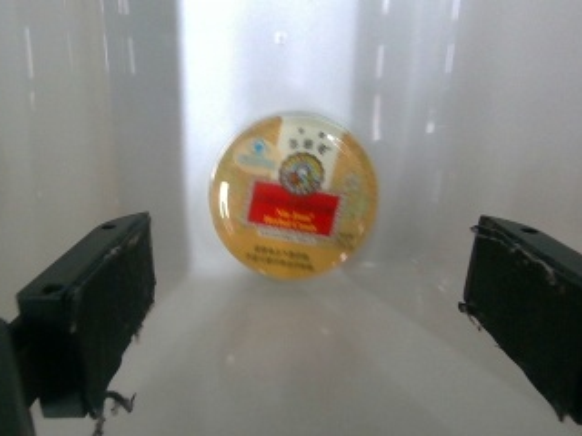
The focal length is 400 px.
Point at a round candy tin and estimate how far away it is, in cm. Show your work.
Pixel: (293, 188)
Edges: (210, 196), (377, 196)
Apparent size = 377 - 210 = 167 px
Actual size: about 7.8 cm
Depth = focal length * actual size / apparent size = 400 * 7.8 / 167 = 18.7 cm
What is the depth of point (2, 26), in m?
0.161
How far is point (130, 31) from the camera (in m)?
0.165
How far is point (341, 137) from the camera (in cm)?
17.8
